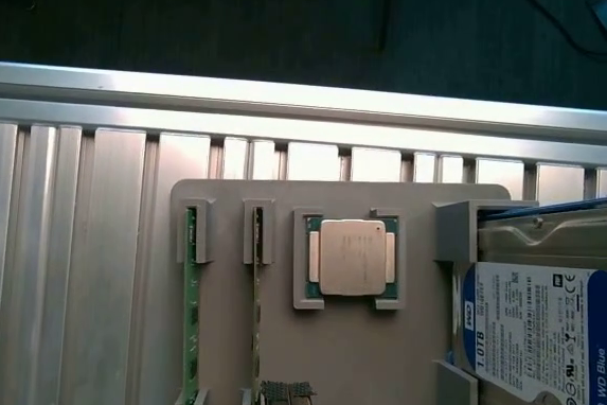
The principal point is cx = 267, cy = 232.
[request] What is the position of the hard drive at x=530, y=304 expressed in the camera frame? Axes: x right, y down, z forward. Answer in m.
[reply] (0.112, 0.031, 0.176)
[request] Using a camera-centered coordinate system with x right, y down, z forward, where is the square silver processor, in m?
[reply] (0.048, 0.007, 0.237)
